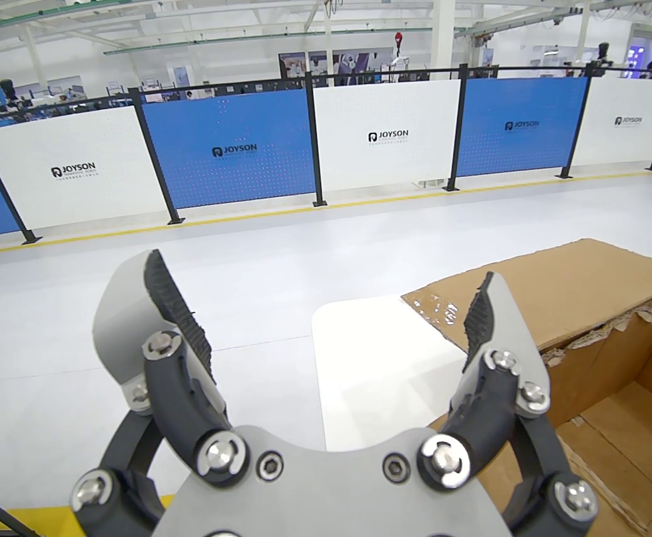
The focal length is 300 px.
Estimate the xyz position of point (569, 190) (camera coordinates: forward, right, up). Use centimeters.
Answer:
(288.4, 247.4, 79.5)

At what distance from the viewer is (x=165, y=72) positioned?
8.029 m

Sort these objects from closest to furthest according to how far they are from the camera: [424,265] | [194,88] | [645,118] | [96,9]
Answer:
[424,265]
[194,88]
[645,118]
[96,9]

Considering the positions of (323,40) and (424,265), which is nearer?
(424,265)

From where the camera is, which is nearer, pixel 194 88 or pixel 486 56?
pixel 194 88

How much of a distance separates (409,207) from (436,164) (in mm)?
621

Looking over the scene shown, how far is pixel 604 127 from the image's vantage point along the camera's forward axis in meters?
2.980

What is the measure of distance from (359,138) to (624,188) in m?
2.820

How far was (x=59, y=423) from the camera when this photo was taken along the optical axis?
1.144m

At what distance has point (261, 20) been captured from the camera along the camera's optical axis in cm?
785.6

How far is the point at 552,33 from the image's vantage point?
7.968m

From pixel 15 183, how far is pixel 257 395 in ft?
9.970

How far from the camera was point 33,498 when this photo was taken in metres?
0.905

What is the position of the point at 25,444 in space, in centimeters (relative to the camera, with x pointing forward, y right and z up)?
(106.8, -115.2, -67.5)

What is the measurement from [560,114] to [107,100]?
13.922 ft

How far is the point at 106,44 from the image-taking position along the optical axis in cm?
744.9

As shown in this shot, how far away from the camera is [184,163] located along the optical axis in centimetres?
259.8
